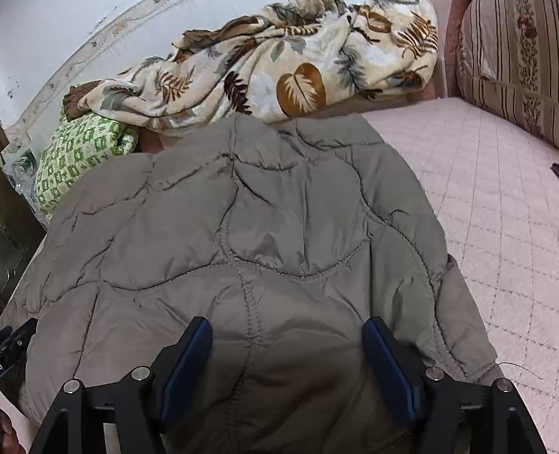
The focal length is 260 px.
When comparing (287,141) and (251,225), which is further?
(287,141)

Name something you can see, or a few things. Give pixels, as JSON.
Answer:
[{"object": "bed", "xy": [526, 213]}]

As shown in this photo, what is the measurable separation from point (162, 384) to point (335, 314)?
0.246ft

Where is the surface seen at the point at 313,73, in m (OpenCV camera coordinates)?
(0.070, -0.335, 0.493)

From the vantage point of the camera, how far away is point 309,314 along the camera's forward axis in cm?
10.8

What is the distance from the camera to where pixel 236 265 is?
0.134 metres

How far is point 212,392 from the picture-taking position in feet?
0.288

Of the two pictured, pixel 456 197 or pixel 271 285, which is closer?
pixel 271 285

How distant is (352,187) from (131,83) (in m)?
0.767

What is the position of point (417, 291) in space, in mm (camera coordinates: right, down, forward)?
(60, 27, 100)

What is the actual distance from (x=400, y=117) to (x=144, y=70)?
0.711m

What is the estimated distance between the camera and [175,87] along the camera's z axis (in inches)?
22.43

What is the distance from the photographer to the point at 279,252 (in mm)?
139

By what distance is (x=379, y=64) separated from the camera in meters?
0.463

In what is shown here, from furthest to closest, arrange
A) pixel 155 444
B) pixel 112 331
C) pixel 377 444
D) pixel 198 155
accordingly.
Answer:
pixel 198 155, pixel 112 331, pixel 377 444, pixel 155 444

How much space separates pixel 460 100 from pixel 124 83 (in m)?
0.904

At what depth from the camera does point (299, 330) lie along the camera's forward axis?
10.3 centimetres

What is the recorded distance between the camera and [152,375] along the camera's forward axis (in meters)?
0.065
